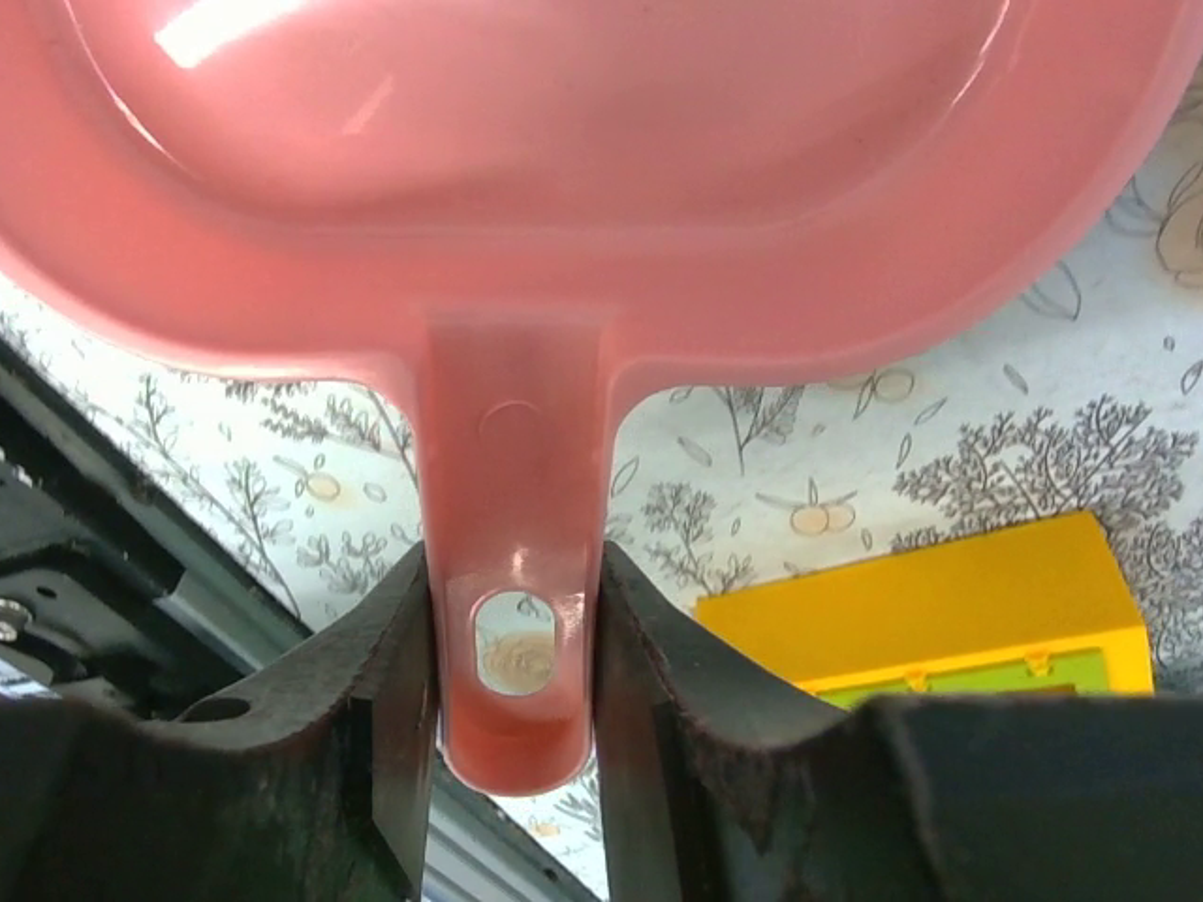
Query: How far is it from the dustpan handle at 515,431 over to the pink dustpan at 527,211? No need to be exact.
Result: 36mm
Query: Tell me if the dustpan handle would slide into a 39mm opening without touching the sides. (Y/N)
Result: Y
